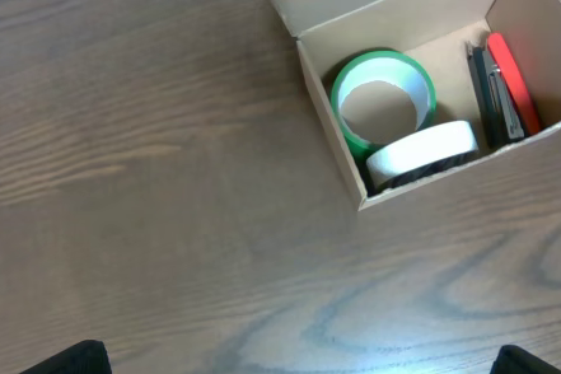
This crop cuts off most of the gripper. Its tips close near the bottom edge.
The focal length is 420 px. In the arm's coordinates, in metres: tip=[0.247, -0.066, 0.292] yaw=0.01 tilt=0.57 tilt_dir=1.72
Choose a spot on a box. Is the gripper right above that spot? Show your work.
Box: at (342, 22)
Going straight down, the gripper lands at: (323, 288)
Gap right in the picture ≈ 0.017 m
Gap up in the picture ≈ 0.212 m
Picture right, in the arm's axes = (cos(yaw), sin(yaw)) = (cos(0.01), sin(0.01)) = (1.000, 0.010)
Picture up, in the arm's axes = (-sin(yaw), cos(yaw)) = (-0.010, 1.000)
Move = gap right · picture right + gap up · picture up = 0.017 · (1.000, 0.010) + 0.212 · (-0.010, 1.000) = (0.015, 0.212) m
New position = tip + move = (0.247, -0.066) + (0.015, 0.212) = (0.262, 0.146) m
Length of the move = √(0.015² + 0.212²) = 0.213 m
Lined up (within 0.02 m)? 0.213 ≥ 0.02, so no
